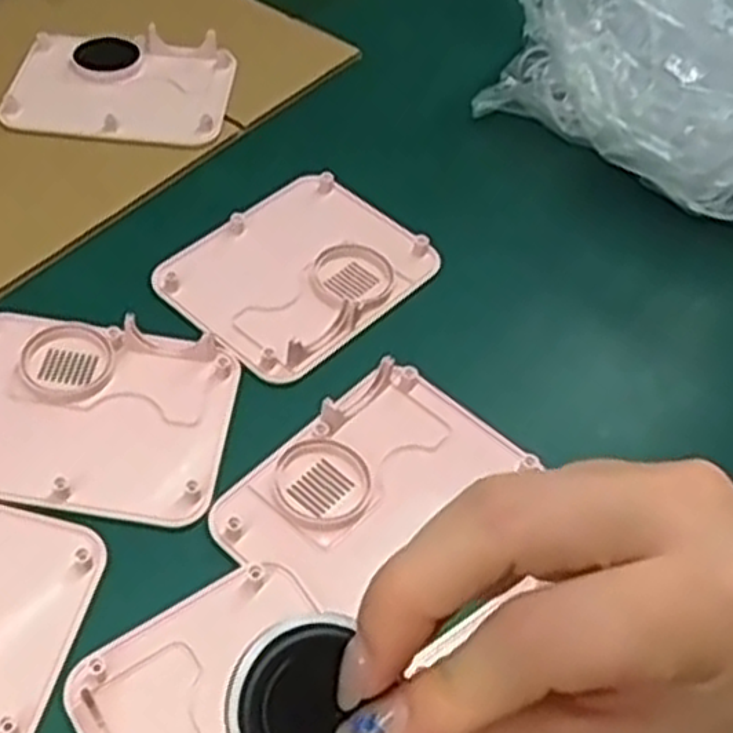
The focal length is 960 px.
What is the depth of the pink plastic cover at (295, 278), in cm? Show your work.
Opposite edges: (151, 283), (440, 257)
Actual span ≈ 14.6 cm
Span in the image = √((440 - 151)² + (283 - 257)²) = 290 px
Depth = focal length · actual span / span in the image = 960 · 14.6 / 290 = 48.3 cm
